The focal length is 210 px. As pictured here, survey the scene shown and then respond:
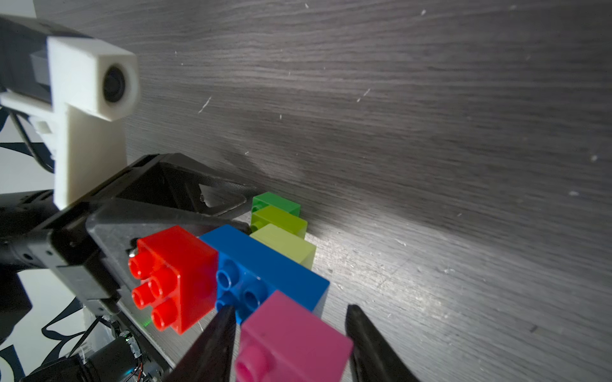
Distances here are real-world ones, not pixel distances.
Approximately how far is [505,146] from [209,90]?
205 millimetres

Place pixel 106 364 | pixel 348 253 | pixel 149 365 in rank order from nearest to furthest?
pixel 348 253 < pixel 106 364 < pixel 149 365

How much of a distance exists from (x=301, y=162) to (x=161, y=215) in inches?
3.63

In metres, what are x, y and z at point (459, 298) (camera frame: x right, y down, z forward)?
(0.092, 0.056, 0.121)

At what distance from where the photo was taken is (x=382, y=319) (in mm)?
148

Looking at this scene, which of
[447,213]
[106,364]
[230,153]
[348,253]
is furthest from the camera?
[106,364]

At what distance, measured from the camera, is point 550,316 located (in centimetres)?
10.2

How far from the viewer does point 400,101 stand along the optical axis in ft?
0.38

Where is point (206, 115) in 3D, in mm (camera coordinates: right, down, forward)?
(-83, -66, 197)

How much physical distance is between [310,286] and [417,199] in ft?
0.26

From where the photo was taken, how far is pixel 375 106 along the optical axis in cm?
12.4

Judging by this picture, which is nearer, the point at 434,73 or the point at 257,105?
the point at 434,73

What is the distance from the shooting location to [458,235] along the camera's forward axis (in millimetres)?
115

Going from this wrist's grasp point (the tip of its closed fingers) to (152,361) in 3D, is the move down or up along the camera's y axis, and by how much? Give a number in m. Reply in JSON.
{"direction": "down", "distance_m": 0.226}

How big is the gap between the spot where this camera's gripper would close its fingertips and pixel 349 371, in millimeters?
119

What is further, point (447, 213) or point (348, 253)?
point (348, 253)

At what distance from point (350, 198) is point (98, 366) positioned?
0.49 m

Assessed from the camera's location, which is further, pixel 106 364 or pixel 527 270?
pixel 106 364

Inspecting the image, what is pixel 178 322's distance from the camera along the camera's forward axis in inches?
3.56

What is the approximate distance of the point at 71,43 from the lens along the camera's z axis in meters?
0.10

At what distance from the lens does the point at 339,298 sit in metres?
0.16

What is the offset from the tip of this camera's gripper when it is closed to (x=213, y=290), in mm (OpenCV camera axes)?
(-39, -9, 3)

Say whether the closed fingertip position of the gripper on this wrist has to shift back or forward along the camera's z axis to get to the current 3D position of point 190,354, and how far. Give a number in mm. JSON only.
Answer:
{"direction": "back", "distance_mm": 28}

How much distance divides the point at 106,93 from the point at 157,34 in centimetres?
15.1

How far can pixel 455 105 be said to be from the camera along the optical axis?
10.5cm

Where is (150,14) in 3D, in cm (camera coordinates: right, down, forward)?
(-14.4, -16.4, 21.0)
